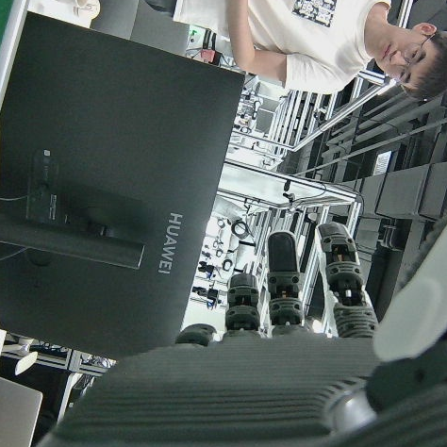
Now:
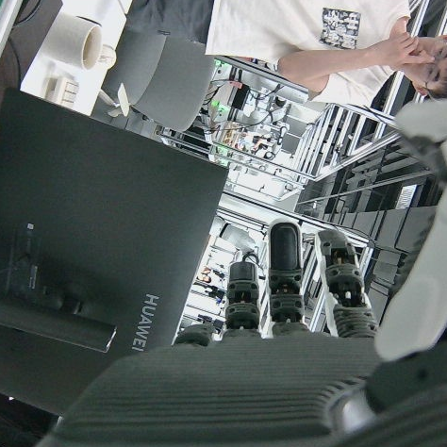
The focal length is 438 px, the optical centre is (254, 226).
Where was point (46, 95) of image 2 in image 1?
hidden
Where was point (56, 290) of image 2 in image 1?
[78, 217]
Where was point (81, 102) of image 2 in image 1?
hidden
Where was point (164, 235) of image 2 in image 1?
[184, 149]
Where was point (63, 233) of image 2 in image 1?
[82, 157]
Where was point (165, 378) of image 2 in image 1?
on the gripper
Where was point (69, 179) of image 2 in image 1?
[84, 99]
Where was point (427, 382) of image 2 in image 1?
on the gripper
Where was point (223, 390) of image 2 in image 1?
on the gripper
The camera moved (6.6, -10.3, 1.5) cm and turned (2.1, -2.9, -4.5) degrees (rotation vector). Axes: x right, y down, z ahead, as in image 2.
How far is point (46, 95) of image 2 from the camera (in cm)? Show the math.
Match in image 1: hidden, so can't triangulate
Depth ≈ 84.3 cm
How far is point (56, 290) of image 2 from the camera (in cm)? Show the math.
Match in image 1: (78, 217)
Lens distortion: small
Without the rotation = (78, 217) rotated by (-2.1, 2.9, 4.5) degrees = (104, 220)
Disparity in y = 220 - 290 = -70 px
Pixels from centre = 220 - 226 = -6 px
Depth = (focal length · move down - pixels from centre · move ahead) / disparity = (438 · (-10.3) - (-6) · 1.5) / (-70) = (-4511.4 - (-9)) / (-70) = -4502.4 / (-70) = 64.3 cm
